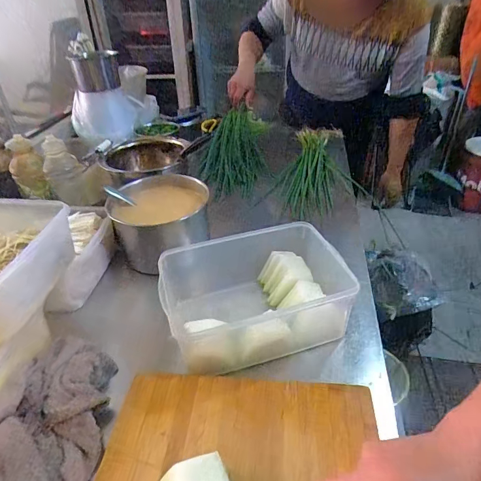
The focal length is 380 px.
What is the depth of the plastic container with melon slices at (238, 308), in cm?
59.1
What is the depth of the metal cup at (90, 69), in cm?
102.6
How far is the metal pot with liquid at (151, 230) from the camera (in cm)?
77.4
